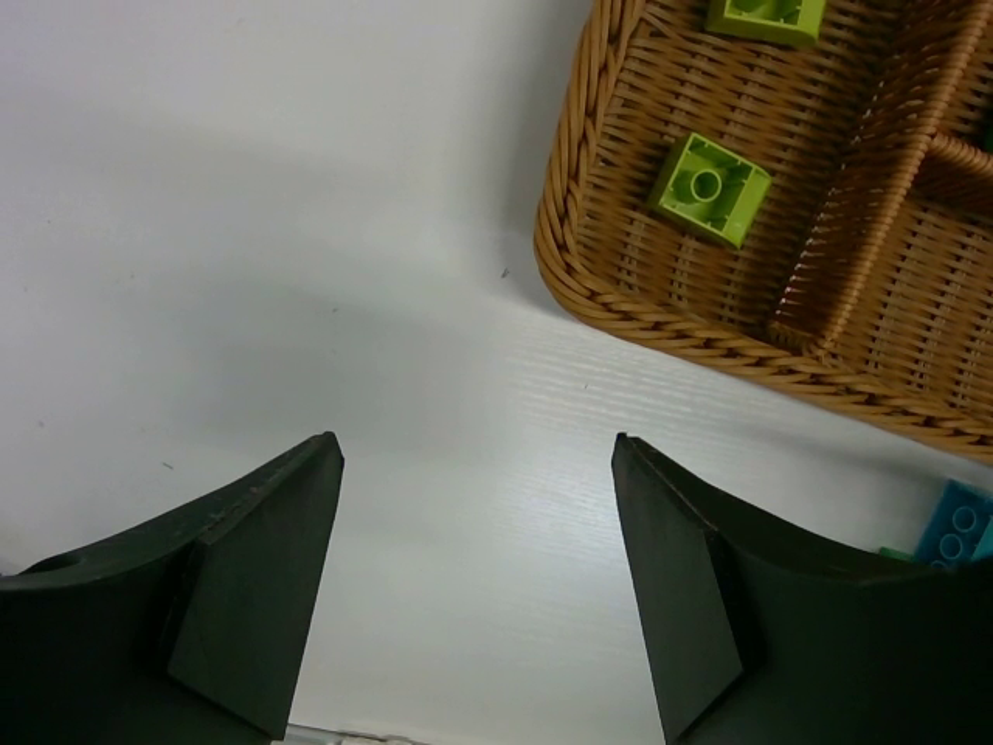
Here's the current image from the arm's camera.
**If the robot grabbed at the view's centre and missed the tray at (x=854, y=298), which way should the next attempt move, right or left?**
right

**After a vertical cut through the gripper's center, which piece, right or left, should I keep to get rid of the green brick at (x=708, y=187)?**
left

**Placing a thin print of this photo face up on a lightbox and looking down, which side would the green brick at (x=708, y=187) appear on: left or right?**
right

